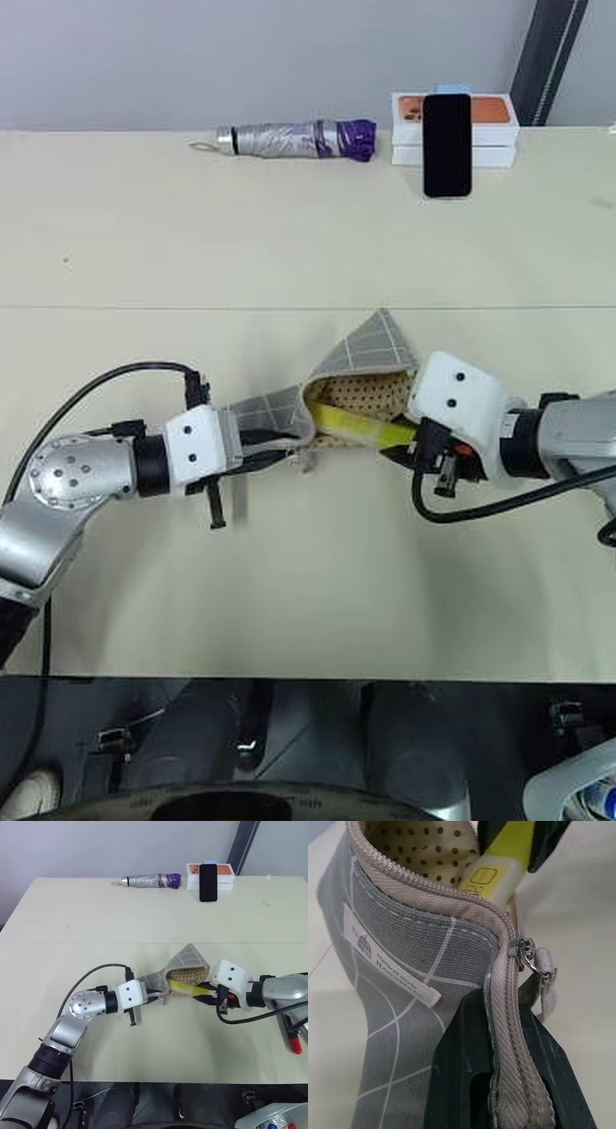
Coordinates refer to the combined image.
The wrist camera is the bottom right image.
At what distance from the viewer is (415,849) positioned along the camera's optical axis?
0.483 feet

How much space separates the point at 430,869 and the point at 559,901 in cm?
9.6

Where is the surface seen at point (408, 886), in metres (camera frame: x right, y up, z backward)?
(-0.017, 0.028, -0.080)

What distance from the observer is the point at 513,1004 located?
6.7 cm

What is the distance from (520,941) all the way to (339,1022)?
16.1cm

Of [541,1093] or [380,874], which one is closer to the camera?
[541,1093]

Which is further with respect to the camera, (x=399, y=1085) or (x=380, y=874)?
(x=399, y=1085)

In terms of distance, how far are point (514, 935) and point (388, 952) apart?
2.17 inches

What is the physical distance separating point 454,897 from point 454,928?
0.034 feet

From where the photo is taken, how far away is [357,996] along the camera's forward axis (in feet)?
0.64

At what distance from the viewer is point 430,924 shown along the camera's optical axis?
3.32 inches

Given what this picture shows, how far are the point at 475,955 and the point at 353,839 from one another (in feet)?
0.19

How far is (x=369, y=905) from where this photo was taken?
0.311 feet

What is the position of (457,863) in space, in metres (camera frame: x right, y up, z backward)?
(-0.002, 0.066, -0.150)

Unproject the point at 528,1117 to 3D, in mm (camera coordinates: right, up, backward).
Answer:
(14, -30, -53)

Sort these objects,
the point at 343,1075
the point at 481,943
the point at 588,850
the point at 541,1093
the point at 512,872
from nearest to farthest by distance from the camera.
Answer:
1. the point at 541,1093
2. the point at 481,943
3. the point at 512,872
4. the point at 343,1075
5. the point at 588,850

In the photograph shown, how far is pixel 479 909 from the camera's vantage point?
79 millimetres

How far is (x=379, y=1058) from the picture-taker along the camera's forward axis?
14.4cm

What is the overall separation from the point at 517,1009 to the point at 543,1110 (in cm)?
2.4

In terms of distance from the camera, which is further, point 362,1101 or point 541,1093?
point 362,1101

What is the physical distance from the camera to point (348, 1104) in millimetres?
135

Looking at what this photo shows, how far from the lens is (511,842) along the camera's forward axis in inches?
4.86

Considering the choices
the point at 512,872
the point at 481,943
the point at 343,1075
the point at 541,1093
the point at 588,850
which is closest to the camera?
the point at 541,1093
